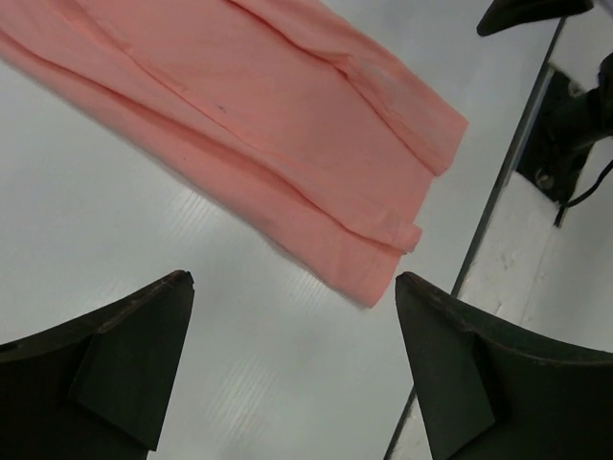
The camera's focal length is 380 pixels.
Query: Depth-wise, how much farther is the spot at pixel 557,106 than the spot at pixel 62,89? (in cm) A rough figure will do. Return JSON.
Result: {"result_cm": 19}
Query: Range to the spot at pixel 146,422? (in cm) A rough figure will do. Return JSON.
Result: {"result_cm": 11}
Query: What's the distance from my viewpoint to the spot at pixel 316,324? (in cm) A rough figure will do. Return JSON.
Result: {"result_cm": 34}
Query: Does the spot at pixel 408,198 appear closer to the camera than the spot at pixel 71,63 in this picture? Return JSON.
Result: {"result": false}
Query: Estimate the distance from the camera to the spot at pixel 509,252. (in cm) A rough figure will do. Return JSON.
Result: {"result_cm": 44}
